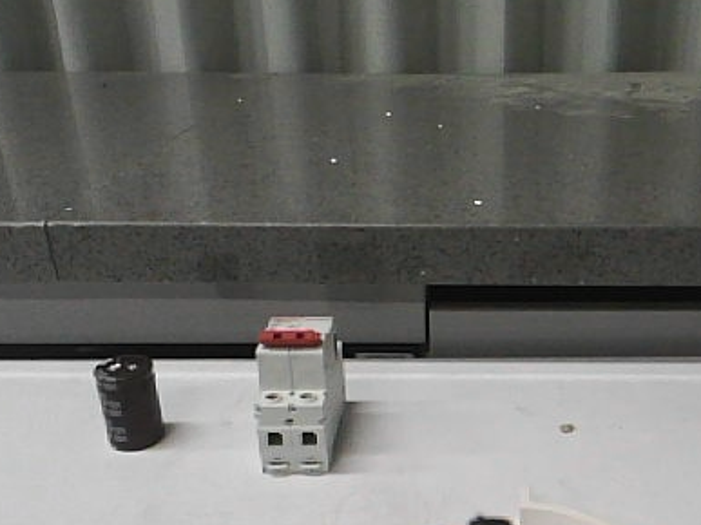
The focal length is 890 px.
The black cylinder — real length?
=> I'd say 5.3 cm.
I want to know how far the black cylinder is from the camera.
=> Maybe 48.1 cm.
